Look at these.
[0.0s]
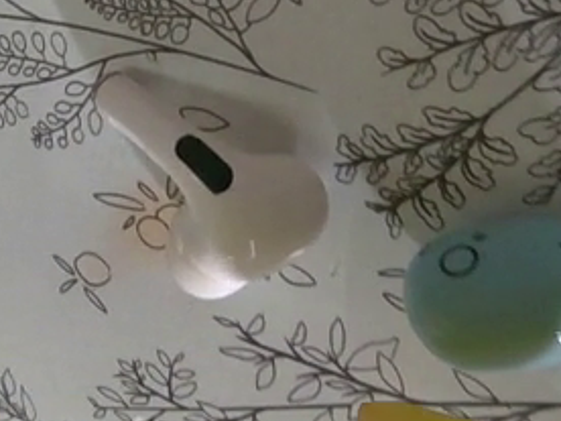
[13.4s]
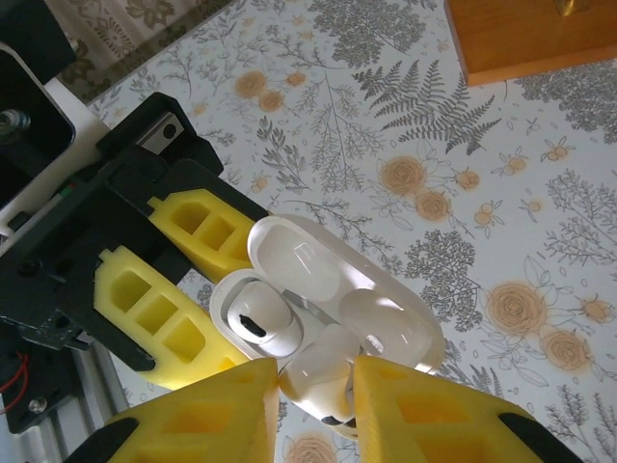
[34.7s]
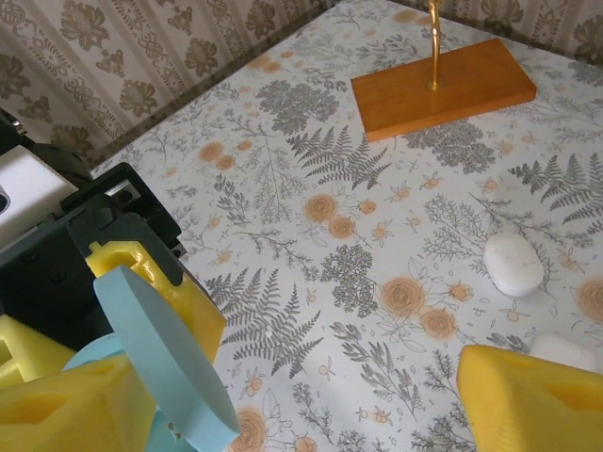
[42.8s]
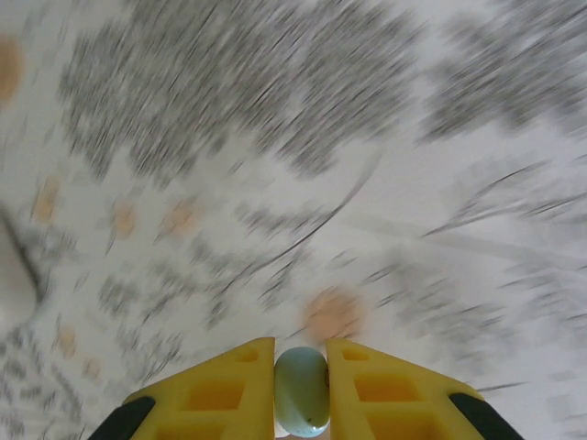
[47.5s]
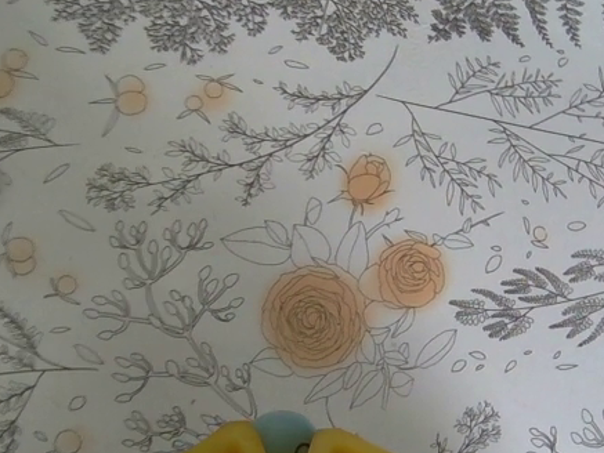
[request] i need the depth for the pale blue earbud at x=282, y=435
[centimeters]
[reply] About 8.5 cm.
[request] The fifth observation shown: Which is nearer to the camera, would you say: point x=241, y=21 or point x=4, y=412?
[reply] Point x=4, y=412.
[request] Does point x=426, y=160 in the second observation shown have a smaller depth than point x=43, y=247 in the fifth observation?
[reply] No.
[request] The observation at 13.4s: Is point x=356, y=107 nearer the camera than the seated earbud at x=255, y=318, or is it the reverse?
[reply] The seated earbud at x=255, y=318.
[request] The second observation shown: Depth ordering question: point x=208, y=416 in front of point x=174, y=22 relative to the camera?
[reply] Yes.
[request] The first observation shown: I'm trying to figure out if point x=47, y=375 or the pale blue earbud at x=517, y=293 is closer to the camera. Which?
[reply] The pale blue earbud at x=517, y=293.
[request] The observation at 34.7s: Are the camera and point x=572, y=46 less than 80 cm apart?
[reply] Yes.
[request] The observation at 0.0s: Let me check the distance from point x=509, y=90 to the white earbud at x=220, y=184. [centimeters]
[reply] About 3.3 cm.
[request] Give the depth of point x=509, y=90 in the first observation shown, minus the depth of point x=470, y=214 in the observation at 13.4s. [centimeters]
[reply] -23.3 cm.
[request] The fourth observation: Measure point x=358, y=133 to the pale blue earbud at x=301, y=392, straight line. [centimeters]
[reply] About 7.4 cm.
